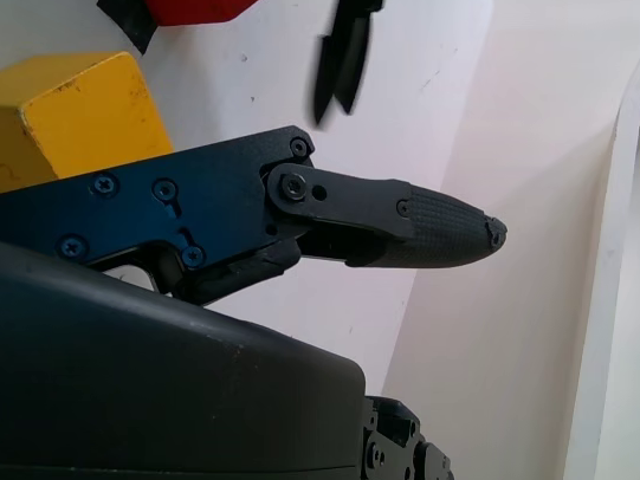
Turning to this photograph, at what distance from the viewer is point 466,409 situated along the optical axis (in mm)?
641

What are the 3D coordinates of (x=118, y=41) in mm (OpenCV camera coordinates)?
(-90, -89, 210)

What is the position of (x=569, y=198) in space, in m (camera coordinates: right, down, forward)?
(0.393, -0.066, 0.723)

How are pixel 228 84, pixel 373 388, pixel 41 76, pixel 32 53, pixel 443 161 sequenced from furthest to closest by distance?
pixel 443 161 > pixel 373 388 > pixel 228 84 > pixel 32 53 > pixel 41 76

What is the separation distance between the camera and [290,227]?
0.093 m

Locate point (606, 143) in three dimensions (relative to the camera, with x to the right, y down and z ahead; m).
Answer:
(0.464, -0.156, 0.744)

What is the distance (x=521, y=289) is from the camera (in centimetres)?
68.6

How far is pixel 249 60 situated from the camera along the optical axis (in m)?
0.292

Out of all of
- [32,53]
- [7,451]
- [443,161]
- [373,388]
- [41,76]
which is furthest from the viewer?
[443,161]

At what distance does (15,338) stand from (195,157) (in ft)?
0.145

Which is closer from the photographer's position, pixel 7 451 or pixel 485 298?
pixel 7 451

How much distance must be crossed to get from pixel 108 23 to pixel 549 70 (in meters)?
0.803

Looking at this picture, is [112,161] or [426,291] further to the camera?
[426,291]

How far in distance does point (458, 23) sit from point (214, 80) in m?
0.549

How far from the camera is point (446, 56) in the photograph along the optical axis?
0.666 metres

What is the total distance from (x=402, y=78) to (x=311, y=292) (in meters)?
0.277

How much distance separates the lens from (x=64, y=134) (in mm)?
142

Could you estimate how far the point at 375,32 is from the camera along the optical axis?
44.9 centimetres

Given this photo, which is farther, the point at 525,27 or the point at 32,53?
the point at 525,27

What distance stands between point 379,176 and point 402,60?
13.4 centimetres

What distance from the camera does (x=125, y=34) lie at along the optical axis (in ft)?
0.697

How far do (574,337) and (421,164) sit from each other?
1.076ft

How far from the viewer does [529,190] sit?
2.423 feet
